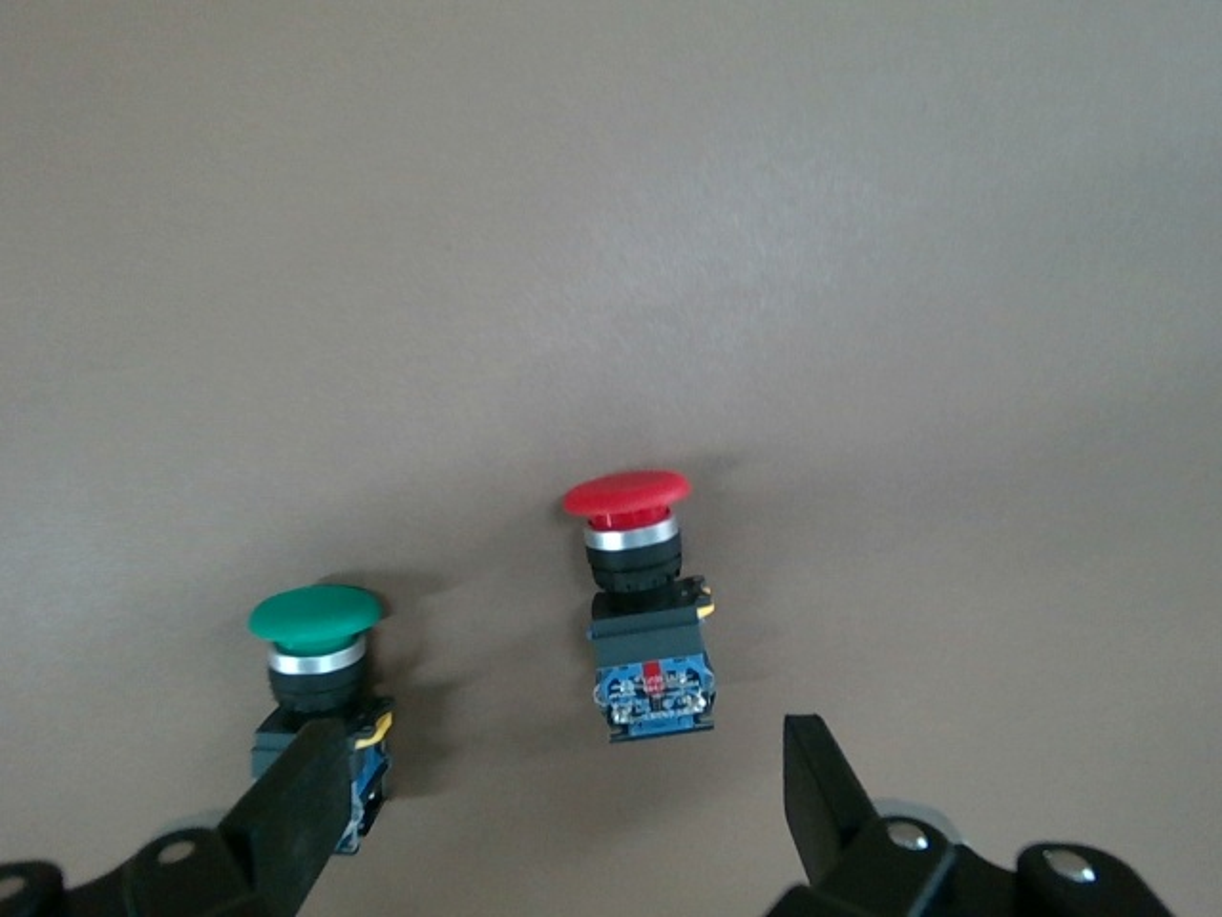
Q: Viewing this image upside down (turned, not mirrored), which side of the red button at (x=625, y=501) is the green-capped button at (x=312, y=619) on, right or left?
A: Right
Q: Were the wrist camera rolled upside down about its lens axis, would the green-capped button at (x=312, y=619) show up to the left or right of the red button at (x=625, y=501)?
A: Right
